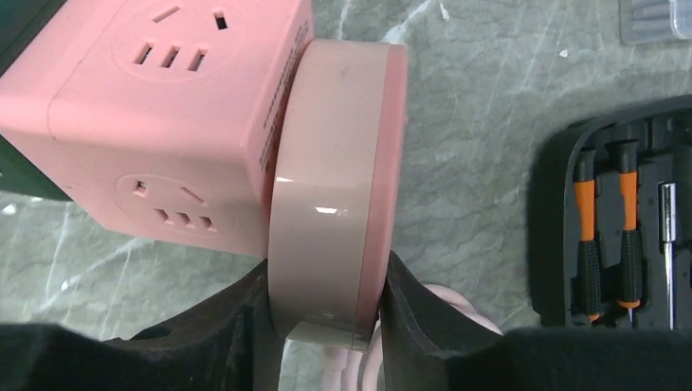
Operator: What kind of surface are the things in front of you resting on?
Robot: They are on a grey-green surface with pale, marble-like veins.
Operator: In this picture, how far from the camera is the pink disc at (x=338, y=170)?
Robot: 97 millimeters
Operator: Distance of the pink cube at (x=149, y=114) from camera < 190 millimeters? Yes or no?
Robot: yes
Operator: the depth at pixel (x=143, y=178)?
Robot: 97 millimeters
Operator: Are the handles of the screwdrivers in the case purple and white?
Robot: No, the screwdriver handles are orange and black.
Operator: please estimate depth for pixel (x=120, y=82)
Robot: 90 millimeters
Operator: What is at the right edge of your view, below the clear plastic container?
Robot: A black case of screwdrivers
